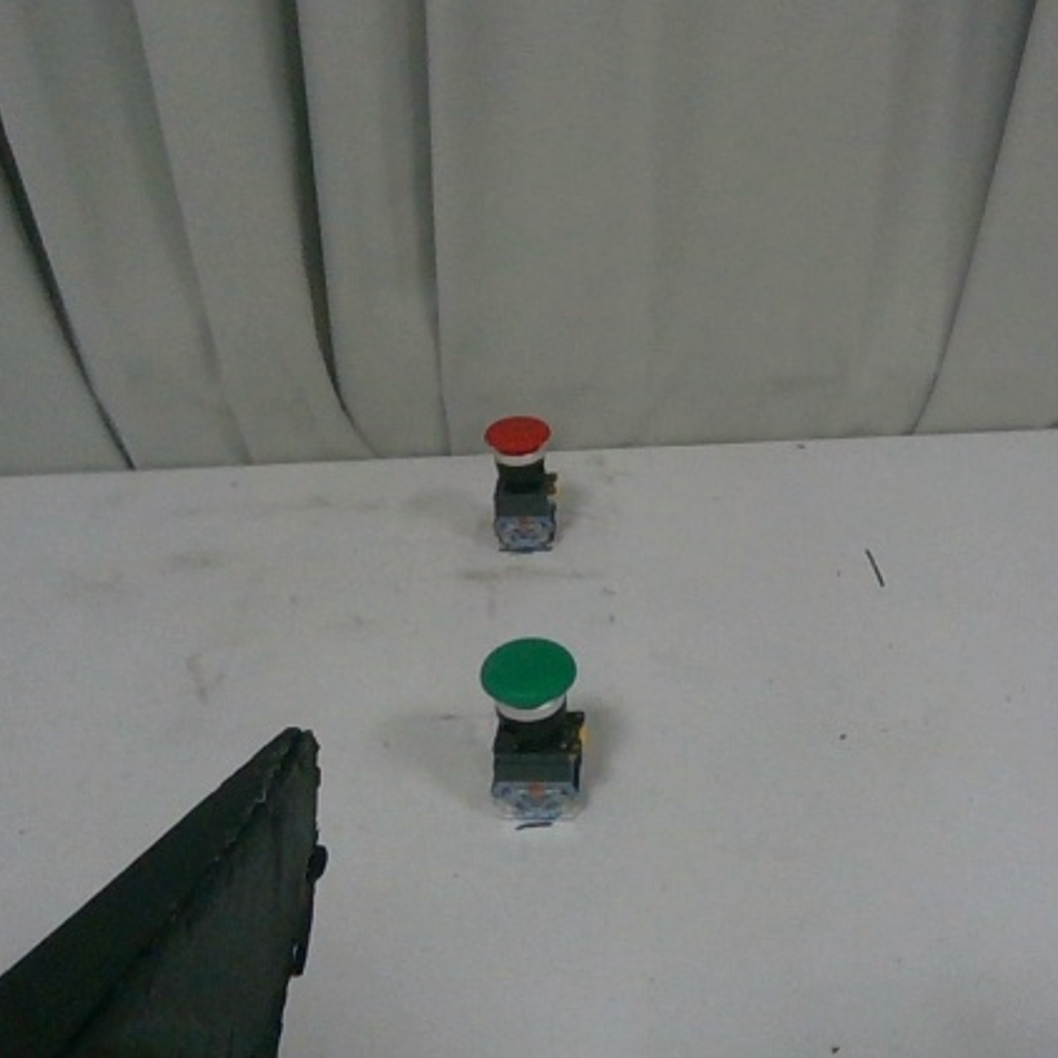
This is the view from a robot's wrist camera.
Q1. With fake shallow focus locked on the nearest part of the scene, which of the green button near (530,673) or the red-capped button near (512,434) would look softer?
A: the green button B: the red-capped button
A1. B

Q2. With focus locked on the green button near (530,673), does the red-capped button near (512,434) sit behind the focus or in front of the focus?
A: in front of the focus B: behind the focus
A2. B

Q3. In pixel coordinates where y counts downward from the top row, which of the green button near (530,673) or the red-capped button near (512,434) has the smaller y value?
A: the green button B: the red-capped button
A3. B

